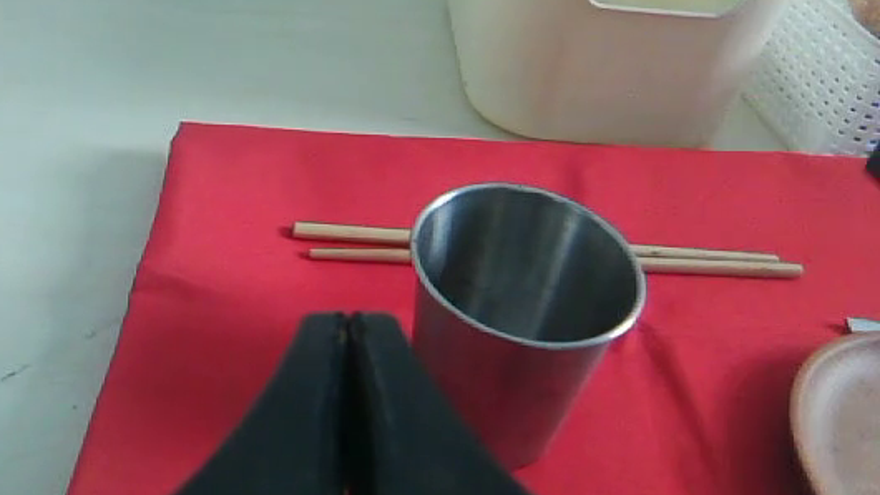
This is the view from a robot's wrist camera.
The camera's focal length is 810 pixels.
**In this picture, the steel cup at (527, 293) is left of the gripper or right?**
Right.

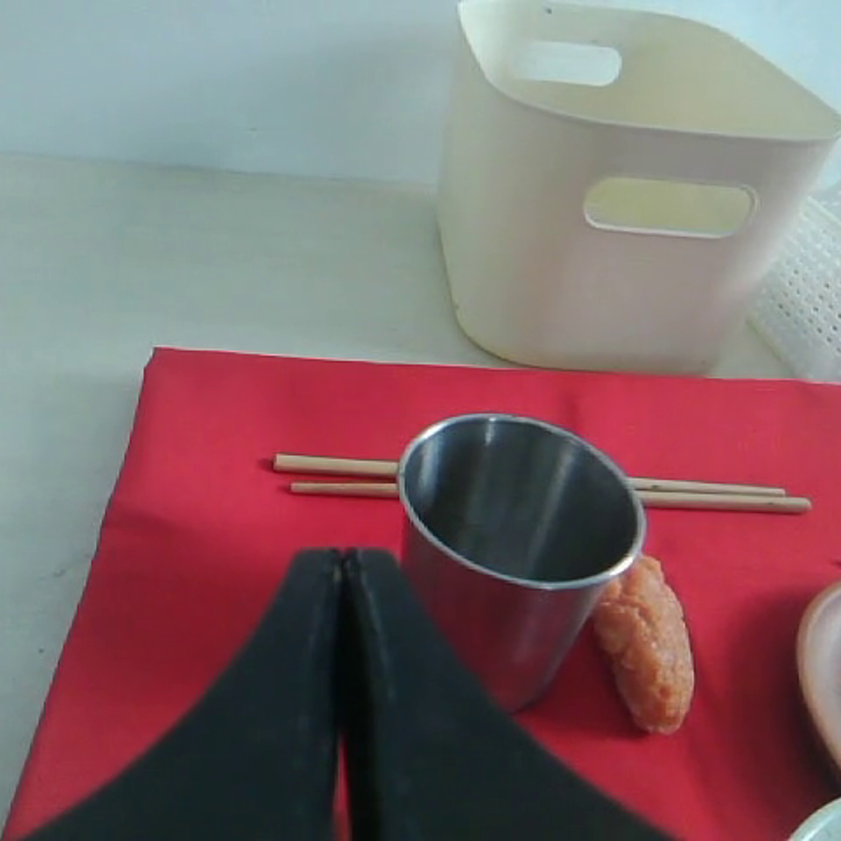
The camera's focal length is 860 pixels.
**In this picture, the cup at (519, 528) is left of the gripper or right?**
Right.

